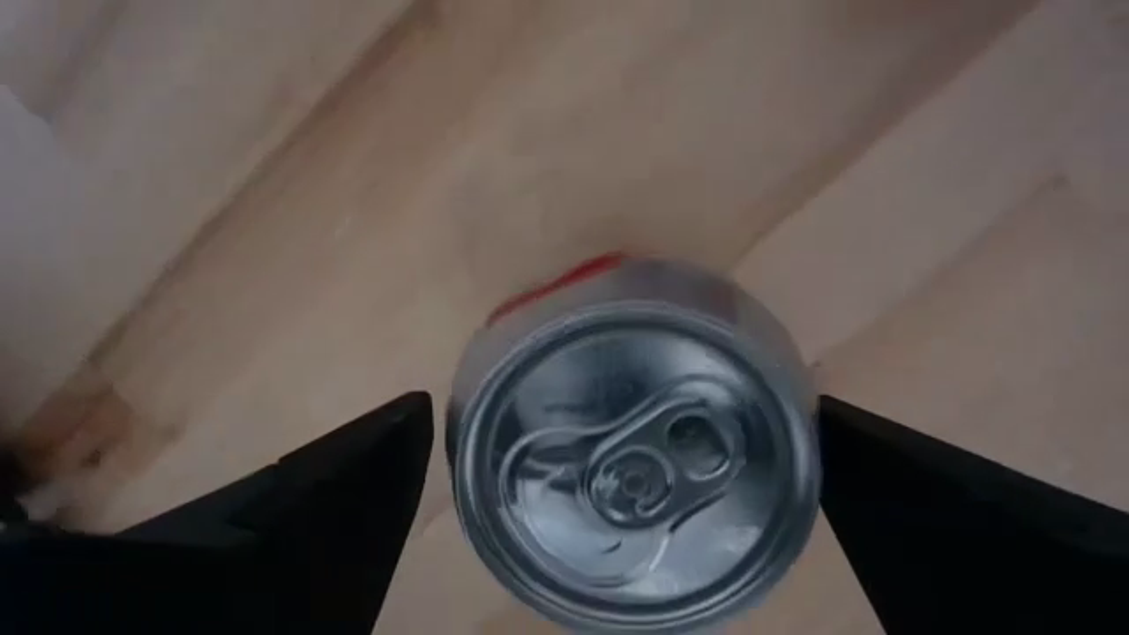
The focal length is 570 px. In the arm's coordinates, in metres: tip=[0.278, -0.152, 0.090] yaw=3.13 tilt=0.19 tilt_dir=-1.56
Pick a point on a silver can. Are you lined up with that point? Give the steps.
Silver can: at (632, 452)
Spot straight below the gripper: (621, 422)
Error right in the image ≈ 0.000 m
Error up in the image ≈ 0.001 m
Image right, in the arm's axes = (cos(yaw), sin(yaw)) = (cos(3.13), sin(3.13)) = (-1.000, 0.012)
Image up, in the arm's axes = (-sin(yaw), cos(yaw)) = (-0.012, -1.000)
Move = error right * image right + error up * image up = 0.000 * (-1.000, 0.012) + 0.001 * (-0.012, -1.000) = (0.000, -0.001) m
New position = tip + move = (0.278, -0.152) + (0.000, -0.001) = (0.278, -0.153) m
Distance to move = sqrt(0.000^2 + (-0.001)^2) = 0.001 m
Lined up (within 0.02 m)? 0.001 < 0.02, so yes
